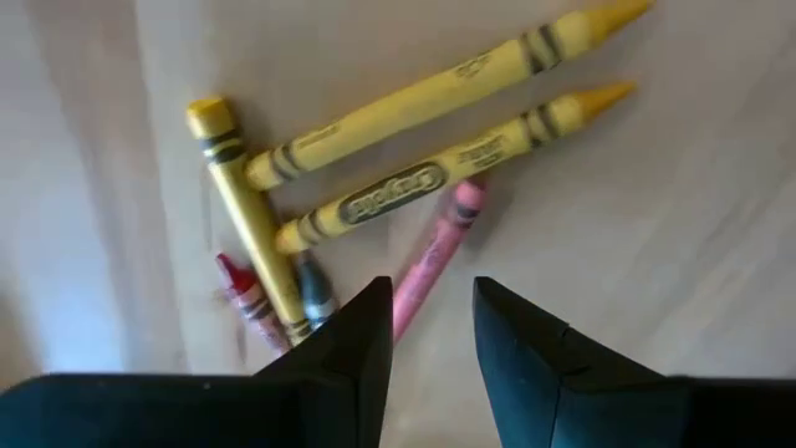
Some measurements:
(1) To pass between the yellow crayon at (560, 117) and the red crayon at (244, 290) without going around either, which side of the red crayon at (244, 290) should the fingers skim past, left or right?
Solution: right
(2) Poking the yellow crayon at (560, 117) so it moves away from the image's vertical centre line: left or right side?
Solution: left
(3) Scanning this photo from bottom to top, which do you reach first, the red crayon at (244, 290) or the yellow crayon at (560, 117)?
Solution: the red crayon
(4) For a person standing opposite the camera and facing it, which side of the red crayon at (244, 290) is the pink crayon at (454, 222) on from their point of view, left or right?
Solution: left
